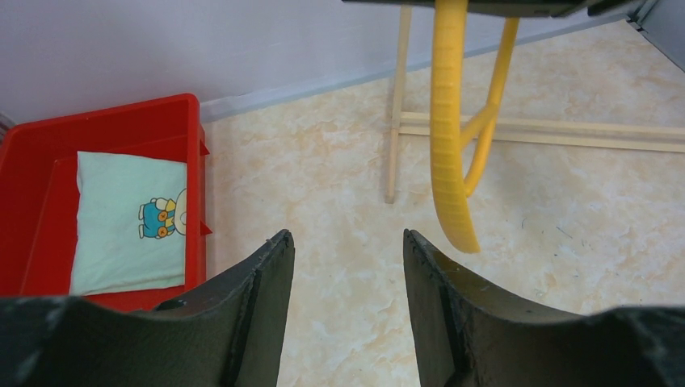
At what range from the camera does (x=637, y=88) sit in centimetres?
60.9

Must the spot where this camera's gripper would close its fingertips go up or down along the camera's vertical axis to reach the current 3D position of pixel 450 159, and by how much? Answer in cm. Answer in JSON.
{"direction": "up", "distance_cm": 3.2}

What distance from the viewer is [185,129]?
22.96 inches

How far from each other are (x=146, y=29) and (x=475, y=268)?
1.881 ft

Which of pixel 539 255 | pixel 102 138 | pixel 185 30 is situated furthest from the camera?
pixel 102 138

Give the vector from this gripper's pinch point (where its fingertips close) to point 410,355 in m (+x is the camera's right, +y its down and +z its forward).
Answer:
(0.076, 0.177, 0.271)

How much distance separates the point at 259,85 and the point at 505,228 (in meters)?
0.478

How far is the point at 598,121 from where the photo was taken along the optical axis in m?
0.578

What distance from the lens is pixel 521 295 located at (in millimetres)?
448

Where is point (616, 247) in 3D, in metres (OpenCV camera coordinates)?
(0.367, 0.074, 0.472)

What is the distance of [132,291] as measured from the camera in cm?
46.9

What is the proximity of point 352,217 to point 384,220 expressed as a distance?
0.046 meters

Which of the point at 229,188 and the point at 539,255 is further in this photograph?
the point at 229,188

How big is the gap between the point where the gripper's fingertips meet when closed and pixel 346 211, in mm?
371

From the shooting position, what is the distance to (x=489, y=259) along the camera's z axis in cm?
47.4

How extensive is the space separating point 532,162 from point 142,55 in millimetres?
626

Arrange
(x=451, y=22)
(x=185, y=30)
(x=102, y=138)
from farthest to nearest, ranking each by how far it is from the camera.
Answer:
(x=102, y=138)
(x=185, y=30)
(x=451, y=22)

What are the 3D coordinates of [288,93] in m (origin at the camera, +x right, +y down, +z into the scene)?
(-0.110, -0.186, 0.643)

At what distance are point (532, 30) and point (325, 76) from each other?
0.424m

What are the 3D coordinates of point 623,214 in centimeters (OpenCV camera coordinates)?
(39.5, 2.9, 49.5)

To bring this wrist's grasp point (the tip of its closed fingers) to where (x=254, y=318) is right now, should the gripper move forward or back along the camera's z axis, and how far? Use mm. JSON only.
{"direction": "back", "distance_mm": 64}

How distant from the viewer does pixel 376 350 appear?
0.426 meters

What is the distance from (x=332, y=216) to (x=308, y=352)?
187 mm

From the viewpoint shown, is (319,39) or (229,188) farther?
(319,39)

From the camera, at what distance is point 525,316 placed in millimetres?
62

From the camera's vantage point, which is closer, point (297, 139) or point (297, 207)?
point (297, 207)

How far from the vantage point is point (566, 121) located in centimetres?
58.1
